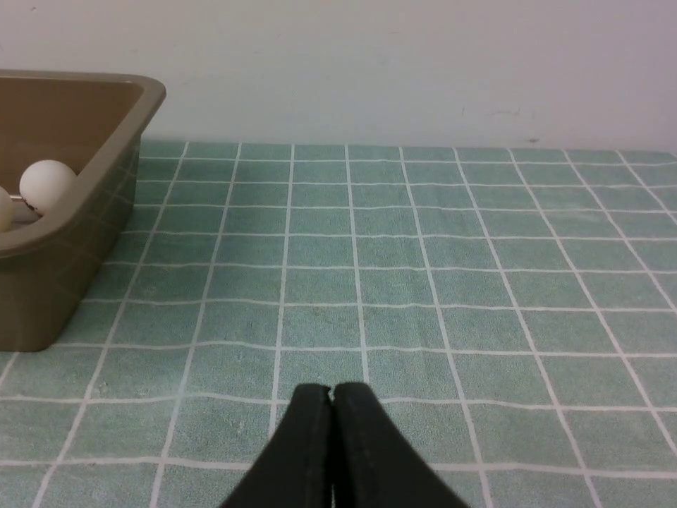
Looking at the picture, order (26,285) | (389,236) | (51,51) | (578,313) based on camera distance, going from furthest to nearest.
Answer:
(51,51) > (389,236) > (578,313) > (26,285)

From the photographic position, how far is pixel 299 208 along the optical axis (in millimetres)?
500

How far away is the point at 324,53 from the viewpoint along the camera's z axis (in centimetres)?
55.1

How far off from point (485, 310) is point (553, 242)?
0.339 ft

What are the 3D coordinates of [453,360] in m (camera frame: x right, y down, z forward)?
(0.065, 0.060, 0.363)

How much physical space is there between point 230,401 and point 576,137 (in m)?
0.428

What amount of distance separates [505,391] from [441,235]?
0.158 metres

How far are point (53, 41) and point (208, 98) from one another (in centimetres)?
13.6

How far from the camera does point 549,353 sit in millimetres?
372

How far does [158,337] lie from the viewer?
0.370 meters

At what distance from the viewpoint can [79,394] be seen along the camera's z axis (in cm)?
33.1

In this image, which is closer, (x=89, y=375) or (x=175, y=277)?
(x=89, y=375)

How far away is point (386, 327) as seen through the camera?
1.262ft

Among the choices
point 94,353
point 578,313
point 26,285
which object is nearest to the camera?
point 26,285

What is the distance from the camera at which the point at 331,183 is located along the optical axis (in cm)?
53.6

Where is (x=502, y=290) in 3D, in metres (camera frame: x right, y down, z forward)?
(0.106, 0.024, 0.421)

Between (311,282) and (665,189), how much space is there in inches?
12.64

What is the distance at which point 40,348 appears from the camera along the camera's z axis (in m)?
0.357

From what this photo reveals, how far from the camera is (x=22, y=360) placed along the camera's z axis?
351 millimetres

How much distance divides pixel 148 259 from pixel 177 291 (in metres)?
0.044

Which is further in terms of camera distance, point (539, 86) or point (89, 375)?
point (539, 86)

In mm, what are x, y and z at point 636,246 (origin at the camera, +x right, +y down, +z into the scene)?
(213, -5, 470)

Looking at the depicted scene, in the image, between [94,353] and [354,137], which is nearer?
[94,353]
